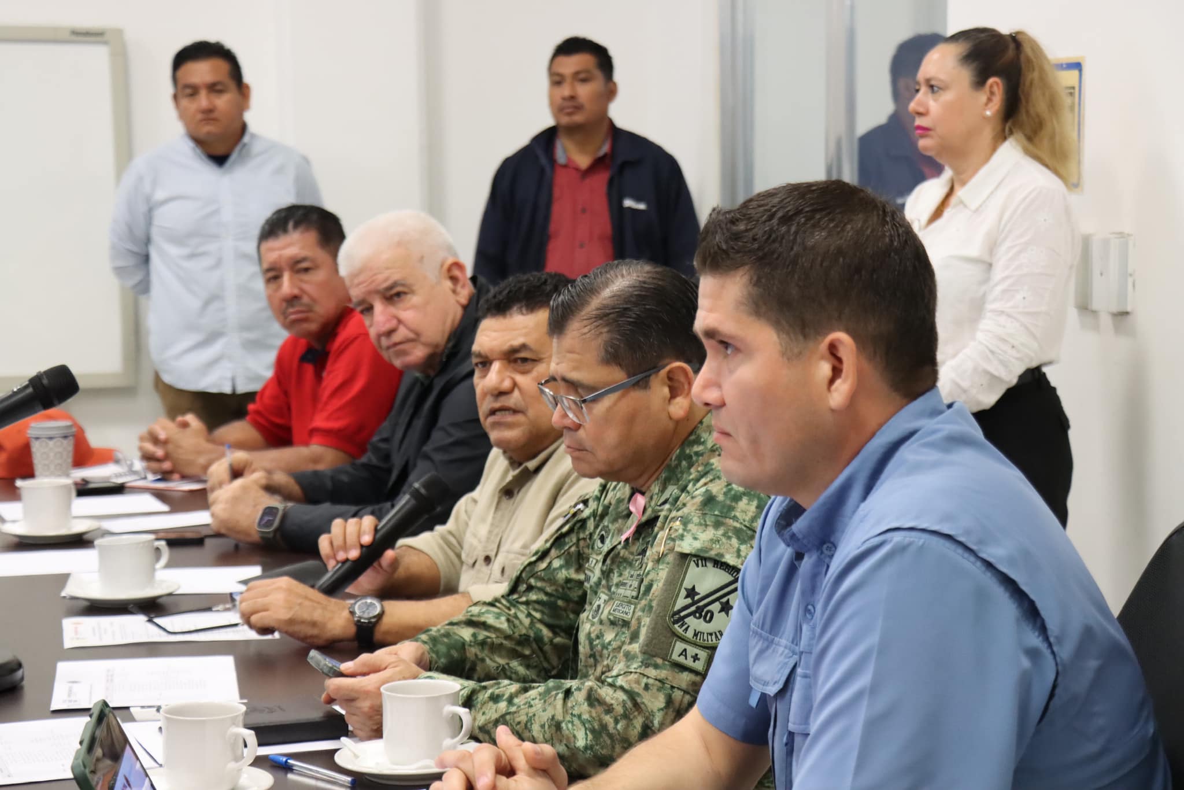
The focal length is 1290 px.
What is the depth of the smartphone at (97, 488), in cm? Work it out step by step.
Opposite edges: (75, 488), (125, 486)
Physical span across the line of sight ≈ 11.9 cm
Span in pixels = √((125 - 75)² + (488 - 486)²) = 50 px
Distance = focal length · physical span / span in pixels = 1290 · 11.9 / 50 = 307.0 cm
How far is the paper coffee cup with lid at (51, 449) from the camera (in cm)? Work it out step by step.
Opposite edges: (51, 420), (51, 477)
Physical span across the line of sight ≈ 13.6 cm
Span in pixels = 477 - 420 = 57 px
Distance = focal length · physical span / span in pixels = 1290 · 13.6 / 57 = 307.8 cm
